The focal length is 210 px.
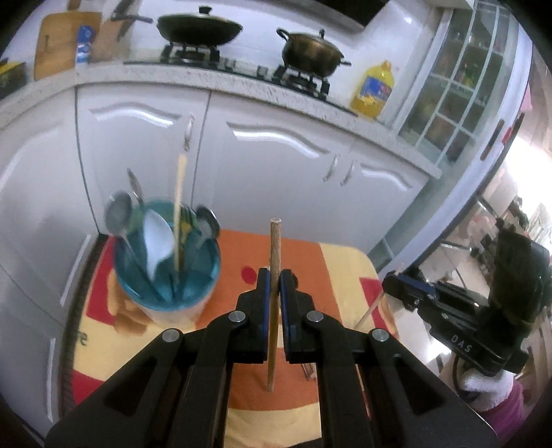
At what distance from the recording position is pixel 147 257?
0.223 meters

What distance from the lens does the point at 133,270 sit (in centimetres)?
20.1

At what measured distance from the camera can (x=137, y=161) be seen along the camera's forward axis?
55.0 cm

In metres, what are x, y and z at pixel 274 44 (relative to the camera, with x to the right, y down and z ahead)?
(0.007, -0.883, 0.753)

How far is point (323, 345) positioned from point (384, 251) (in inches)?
44.11

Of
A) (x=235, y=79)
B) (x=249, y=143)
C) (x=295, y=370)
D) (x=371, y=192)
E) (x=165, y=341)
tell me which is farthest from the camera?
(x=371, y=192)

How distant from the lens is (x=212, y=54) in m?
0.573

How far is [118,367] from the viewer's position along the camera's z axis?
0.580ft

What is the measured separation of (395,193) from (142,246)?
2.861ft

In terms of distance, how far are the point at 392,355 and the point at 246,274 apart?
32.9 cm

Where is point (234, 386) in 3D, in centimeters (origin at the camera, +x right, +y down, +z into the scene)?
(-5.1, 21.7, 22.3)

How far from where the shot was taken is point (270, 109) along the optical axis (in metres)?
0.504

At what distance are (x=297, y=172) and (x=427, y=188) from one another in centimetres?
65.9

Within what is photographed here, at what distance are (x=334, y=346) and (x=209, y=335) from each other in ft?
0.145

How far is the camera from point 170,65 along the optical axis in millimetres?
392

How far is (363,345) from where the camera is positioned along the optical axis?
65 mm

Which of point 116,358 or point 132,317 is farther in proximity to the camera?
point 132,317

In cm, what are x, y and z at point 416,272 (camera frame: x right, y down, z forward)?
(80.3, 26.3, 96.9)

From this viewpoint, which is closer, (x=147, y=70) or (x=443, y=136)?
(x=147, y=70)

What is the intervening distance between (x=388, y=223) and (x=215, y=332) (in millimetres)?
1013

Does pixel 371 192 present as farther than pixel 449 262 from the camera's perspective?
No

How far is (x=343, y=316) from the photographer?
361 mm

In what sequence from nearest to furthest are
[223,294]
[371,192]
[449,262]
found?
[223,294], [371,192], [449,262]
